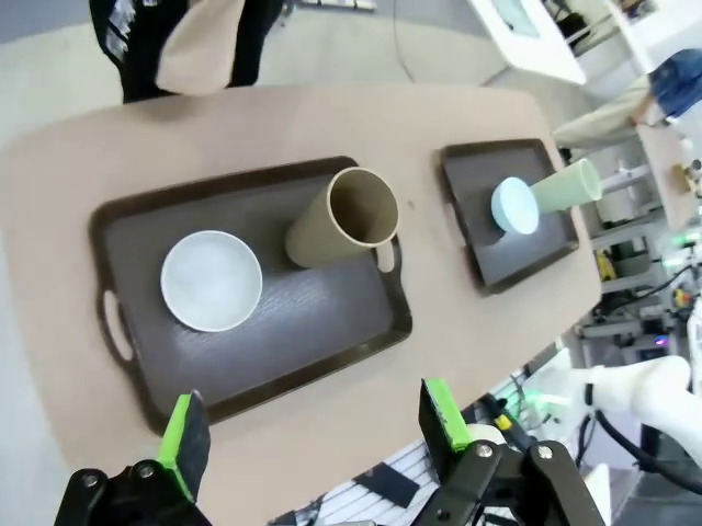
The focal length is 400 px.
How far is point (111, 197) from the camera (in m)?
0.441
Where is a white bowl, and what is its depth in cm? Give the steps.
Position in the image: (213, 279)
Edge pixels: (211, 230), (211, 332)
Apparent size = 332 − 230 = 102 px
Physical size ≈ 11.8 cm
Depth = focal length × physical size / apparent size = 400 × 11.8 / 102 = 46.3 cm
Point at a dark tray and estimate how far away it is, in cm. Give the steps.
Position in the image: (328, 323)
Edge pixels: (228, 177), (280, 393)
Apparent size = √((280 − 228)² + (393 − 177)²) = 222 px
Physical size ≈ 28.5 cm
Depth = focal length × physical size / apparent size = 400 × 28.5 / 222 = 51.4 cm
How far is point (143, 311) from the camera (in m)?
0.435
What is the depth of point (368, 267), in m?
0.589
